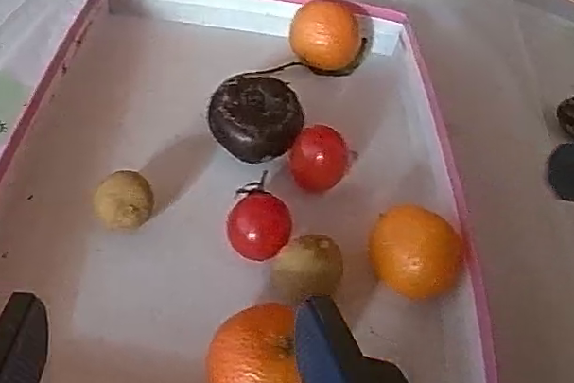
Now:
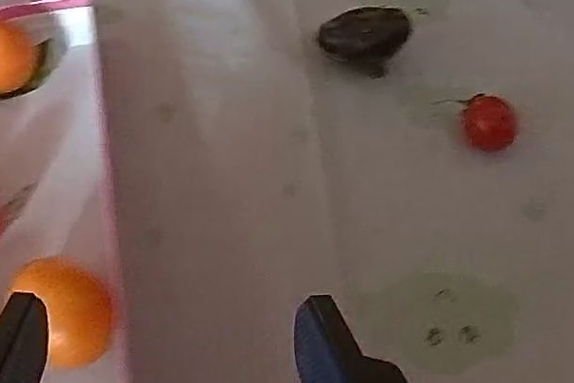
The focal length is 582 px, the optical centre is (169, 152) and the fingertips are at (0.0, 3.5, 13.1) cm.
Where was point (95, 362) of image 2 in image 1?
[448, 297]
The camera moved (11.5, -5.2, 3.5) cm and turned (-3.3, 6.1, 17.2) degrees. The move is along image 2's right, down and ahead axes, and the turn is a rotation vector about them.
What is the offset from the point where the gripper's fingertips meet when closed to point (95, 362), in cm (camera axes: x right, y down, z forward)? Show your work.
In image 1: (448, 297)
Lens distortion: too large to triangulate
Depth: about 19.2 cm
Right of the camera: about -2.6 cm
Down from the camera: about 7.3 cm
Offset = (right, down, depth) - fingertips = (-2.6, 7.3, 19.2) - (0.0, 3.5, 13.1) = (-2.6, 3.8, 6.1) cm
Between the fingers? no
